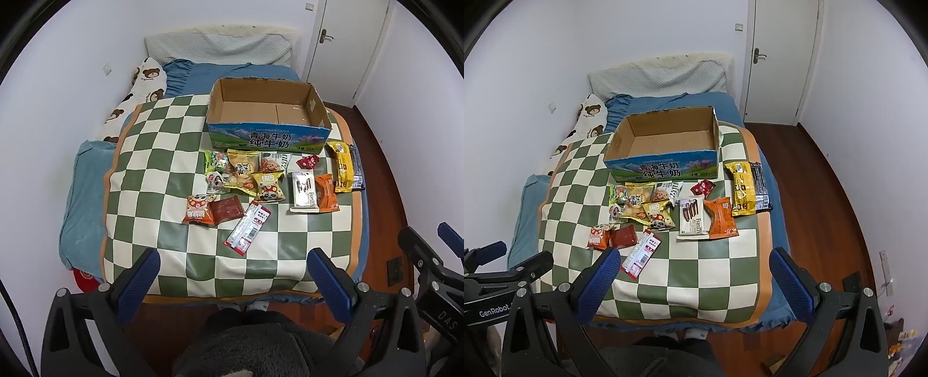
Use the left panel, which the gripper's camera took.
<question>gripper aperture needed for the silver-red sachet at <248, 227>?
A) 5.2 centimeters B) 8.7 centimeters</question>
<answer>A</answer>
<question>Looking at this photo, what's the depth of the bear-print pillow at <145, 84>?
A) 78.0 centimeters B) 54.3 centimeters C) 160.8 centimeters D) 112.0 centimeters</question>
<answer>D</answer>
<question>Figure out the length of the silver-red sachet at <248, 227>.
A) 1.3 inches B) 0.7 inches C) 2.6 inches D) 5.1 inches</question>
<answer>D</answer>
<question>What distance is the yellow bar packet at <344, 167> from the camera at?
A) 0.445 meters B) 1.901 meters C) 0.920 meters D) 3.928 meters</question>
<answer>A</answer>
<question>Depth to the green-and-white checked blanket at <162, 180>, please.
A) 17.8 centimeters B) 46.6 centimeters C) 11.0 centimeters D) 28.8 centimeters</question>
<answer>B</answer>
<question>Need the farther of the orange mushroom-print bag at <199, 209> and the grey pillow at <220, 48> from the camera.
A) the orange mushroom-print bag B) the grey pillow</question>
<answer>B</answer>
